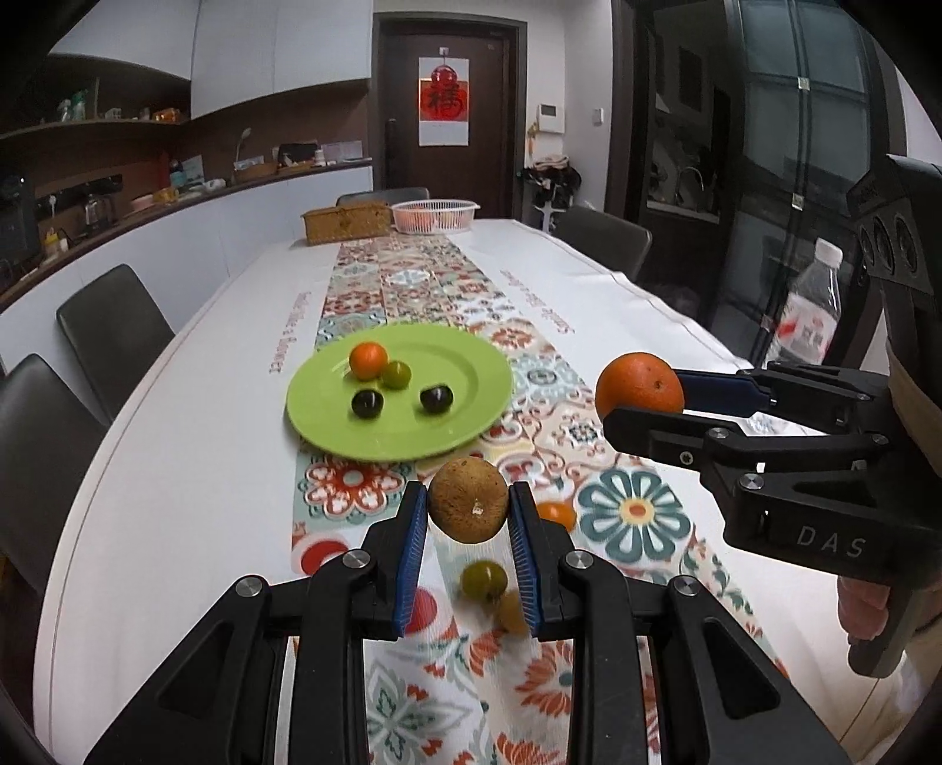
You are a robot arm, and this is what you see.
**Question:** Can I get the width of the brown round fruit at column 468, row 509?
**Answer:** 2.5 cm

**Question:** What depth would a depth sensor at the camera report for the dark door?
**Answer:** 187.0 cm

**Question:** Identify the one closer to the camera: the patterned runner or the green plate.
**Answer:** The green plate

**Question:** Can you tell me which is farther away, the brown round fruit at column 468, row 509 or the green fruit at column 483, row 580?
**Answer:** The green fruit

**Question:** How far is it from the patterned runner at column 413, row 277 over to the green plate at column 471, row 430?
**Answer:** 44.1 cm

